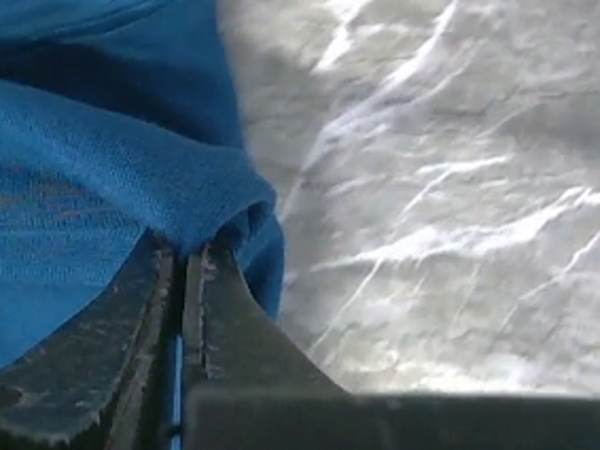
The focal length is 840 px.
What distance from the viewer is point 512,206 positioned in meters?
0.19

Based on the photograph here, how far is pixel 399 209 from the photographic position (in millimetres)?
193

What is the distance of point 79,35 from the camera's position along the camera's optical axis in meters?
0.18

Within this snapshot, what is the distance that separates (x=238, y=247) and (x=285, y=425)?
11.3cm

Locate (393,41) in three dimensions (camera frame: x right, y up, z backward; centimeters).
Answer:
(1.9, 3.8, -17.3)

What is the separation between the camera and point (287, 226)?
0.20 meters

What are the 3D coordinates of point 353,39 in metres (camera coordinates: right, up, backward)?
(0.011, 0.039, -0.174)

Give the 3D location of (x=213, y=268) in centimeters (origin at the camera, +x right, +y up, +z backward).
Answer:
(-1.3, -0.6, -12.0)

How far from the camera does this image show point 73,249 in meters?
0.16

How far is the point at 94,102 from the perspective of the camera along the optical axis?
0.604ft

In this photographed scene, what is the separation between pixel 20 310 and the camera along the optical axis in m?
0.19

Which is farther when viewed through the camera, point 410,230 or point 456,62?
point 410,230

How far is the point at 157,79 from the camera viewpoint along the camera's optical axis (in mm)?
180

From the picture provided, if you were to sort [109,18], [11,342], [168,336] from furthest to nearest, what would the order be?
[11,342] → [109,18] → [168,336]

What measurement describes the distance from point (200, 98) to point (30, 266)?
51mm

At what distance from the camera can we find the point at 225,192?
0.481 ft

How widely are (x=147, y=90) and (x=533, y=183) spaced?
0.09 m

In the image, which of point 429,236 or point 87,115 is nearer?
point 87,115

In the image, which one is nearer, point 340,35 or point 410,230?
point 340,35

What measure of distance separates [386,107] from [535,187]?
3.6 centimetres

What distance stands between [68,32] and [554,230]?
11.5 centimetres

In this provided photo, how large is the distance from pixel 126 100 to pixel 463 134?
0.07 m

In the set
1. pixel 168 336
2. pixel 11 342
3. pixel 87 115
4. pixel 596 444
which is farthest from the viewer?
pixel 11 342
